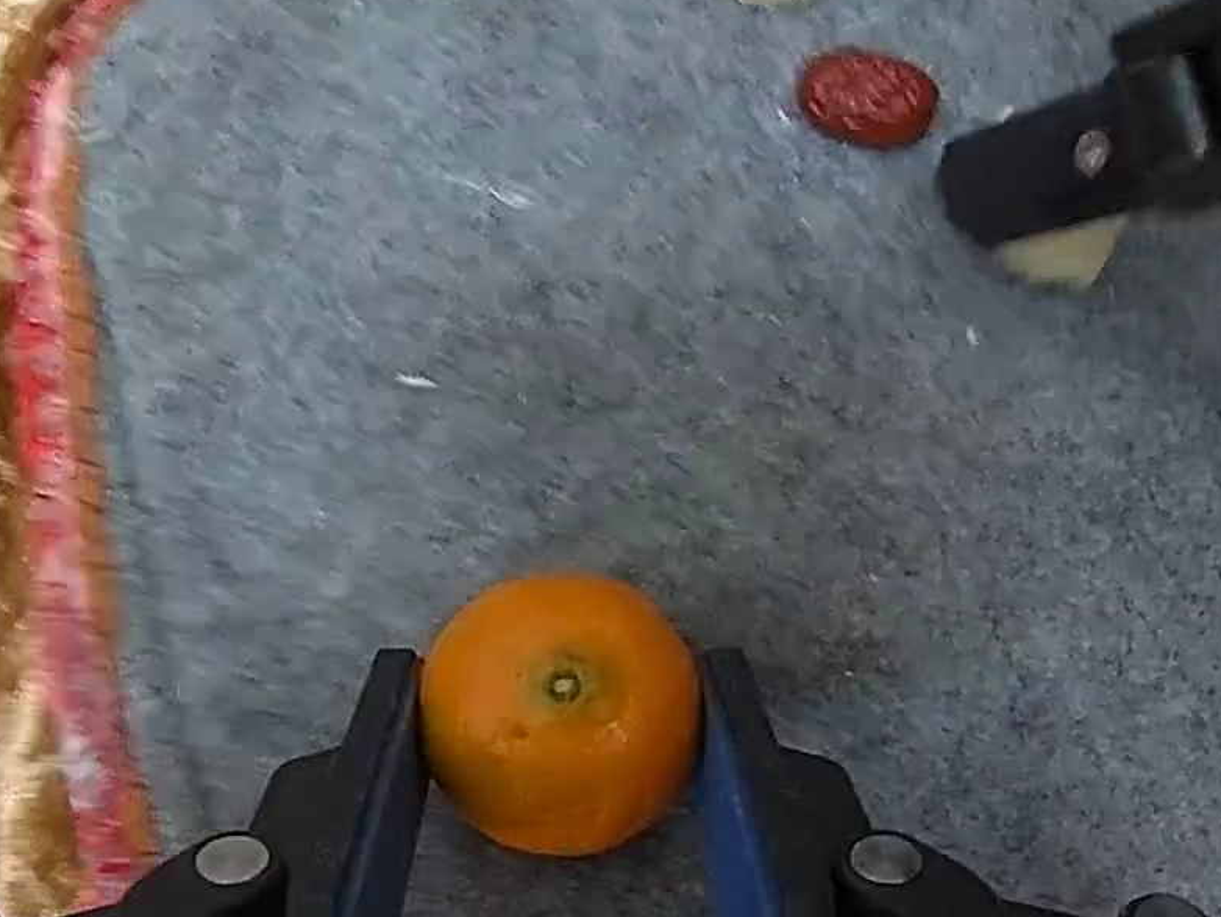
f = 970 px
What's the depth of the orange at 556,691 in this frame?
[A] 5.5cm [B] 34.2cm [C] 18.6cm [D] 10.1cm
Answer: [D]
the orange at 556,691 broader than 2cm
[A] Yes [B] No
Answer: [A]
